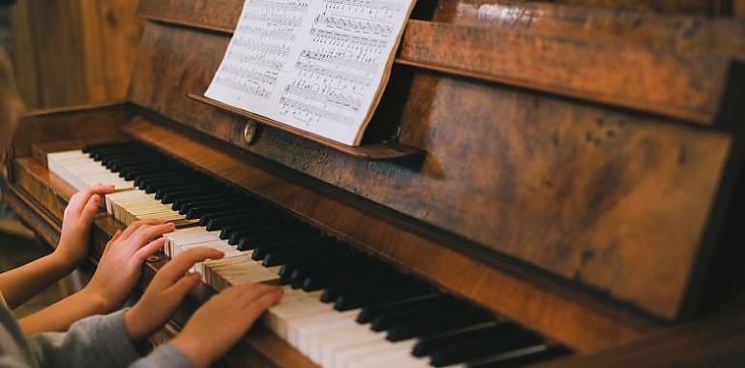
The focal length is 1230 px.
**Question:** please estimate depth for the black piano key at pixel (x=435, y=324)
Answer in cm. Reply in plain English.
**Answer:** The black piano key at pixel (x=435, y=324) appears at a camera distance of 95.7 centimetres.

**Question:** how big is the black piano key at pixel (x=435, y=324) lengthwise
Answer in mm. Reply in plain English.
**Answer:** Judging from the image, the black piano key at pixel (x=435, y=324) is about 85 millimetres long.

